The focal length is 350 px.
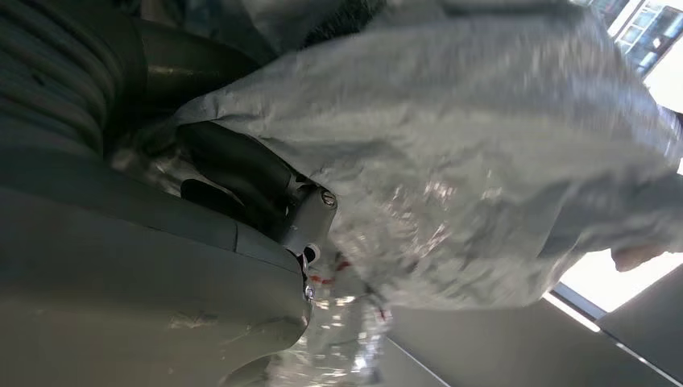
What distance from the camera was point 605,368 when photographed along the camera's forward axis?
7.375 feet

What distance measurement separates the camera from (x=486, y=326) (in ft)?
8.92

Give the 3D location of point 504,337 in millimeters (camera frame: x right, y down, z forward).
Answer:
(1250, 1069, 2644)

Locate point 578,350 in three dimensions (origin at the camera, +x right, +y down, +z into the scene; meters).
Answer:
(1.600, 1.028, 2.319)

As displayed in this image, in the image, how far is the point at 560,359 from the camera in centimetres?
242.1

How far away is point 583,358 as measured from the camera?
2.31 metres

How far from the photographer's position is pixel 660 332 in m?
1.98

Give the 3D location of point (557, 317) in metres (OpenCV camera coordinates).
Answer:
(1.481, 0.817, 2.357)

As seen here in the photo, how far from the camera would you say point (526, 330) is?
8.275 feet

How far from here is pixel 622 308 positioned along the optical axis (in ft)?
6.82

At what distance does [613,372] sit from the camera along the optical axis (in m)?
2.22

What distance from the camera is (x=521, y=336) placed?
255.8cm
